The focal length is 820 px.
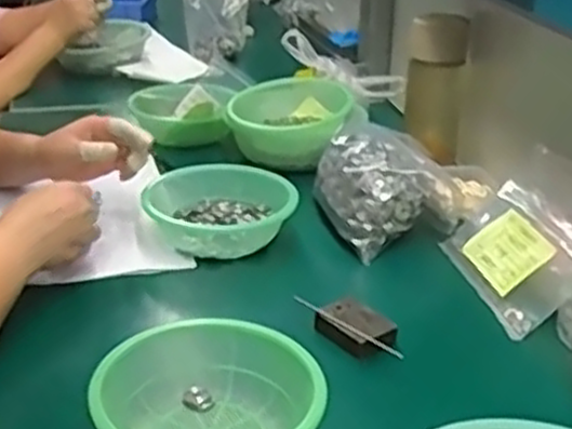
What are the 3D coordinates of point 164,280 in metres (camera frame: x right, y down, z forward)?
(-0.125, 0.068, 0.836)

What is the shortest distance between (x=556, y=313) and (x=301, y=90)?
1.926ft

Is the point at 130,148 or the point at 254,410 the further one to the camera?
the point at 130,148

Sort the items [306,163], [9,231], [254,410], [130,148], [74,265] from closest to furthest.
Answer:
[254,410] < [9,231] < [74,265] < [130,148] < [306,163]

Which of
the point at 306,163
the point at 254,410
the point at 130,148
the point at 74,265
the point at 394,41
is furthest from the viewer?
the point at 394,41

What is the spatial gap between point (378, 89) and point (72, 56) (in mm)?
560

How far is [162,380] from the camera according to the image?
64.3 cm

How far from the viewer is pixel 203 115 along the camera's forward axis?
1113 millimetres

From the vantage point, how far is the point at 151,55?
5.168 ft

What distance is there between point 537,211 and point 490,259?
0.07m

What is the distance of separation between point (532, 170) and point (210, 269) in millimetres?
352

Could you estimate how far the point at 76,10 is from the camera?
141.5cm

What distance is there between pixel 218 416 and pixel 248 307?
0.736 feet

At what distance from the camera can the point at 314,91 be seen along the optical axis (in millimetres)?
1244

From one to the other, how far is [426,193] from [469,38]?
269 millimetres

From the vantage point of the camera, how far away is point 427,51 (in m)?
1.02

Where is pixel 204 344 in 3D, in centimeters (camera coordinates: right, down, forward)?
(-6.4, 10.2, 64.4)

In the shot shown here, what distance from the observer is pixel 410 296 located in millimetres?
912

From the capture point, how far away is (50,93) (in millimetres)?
1416

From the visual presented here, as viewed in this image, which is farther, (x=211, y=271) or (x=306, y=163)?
(x=306, y=163)

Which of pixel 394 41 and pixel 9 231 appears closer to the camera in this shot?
pixel 9 231

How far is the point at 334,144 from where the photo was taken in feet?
3.10

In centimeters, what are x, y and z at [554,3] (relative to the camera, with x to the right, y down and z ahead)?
(33.7, -26.7, 106.6)
